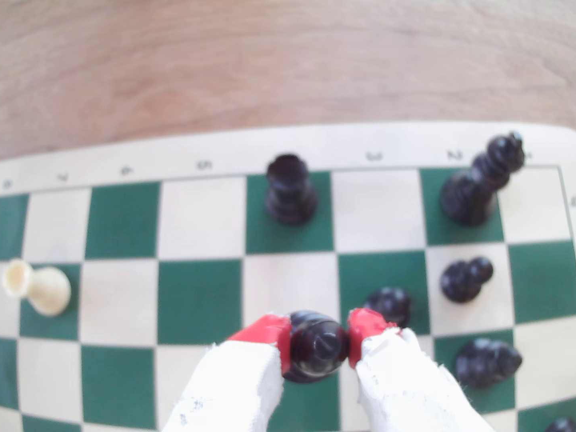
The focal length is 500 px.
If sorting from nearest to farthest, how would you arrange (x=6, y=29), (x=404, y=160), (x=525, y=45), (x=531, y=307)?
(x=531, y=307), (x=404, y=160), (x=525, y=45), (x=6, y=29)

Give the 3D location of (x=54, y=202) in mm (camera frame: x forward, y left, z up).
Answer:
(215, 114, 7)

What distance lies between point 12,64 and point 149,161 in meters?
0.138

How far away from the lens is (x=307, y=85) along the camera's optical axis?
0.750 ft

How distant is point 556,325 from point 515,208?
0.057 meters

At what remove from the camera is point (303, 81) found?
0.229 m

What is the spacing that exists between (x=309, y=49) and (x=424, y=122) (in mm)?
68

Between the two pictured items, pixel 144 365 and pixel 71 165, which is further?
pixel 71 165

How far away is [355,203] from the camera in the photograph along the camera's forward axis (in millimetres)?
207

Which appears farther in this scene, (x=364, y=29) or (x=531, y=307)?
(x=364, y=29)

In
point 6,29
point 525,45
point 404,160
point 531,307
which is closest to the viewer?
point 531,307

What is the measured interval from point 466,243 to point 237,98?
12.4 centimetres

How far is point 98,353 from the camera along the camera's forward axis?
0.191 metres

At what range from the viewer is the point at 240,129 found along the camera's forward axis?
8.74 inches

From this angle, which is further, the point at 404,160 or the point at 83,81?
the point at 83,81

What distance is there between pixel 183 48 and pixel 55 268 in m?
0.129

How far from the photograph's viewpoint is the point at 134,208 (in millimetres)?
212

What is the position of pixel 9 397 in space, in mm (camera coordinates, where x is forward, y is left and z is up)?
(184, 135, -86)

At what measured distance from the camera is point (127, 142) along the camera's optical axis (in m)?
0.224

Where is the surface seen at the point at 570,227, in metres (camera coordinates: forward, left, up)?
(0.197, -0.132, -0.005)

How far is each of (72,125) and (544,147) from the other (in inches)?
9.40

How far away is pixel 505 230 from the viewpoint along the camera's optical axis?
19.9cm

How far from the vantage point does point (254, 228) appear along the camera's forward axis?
0.206 metres
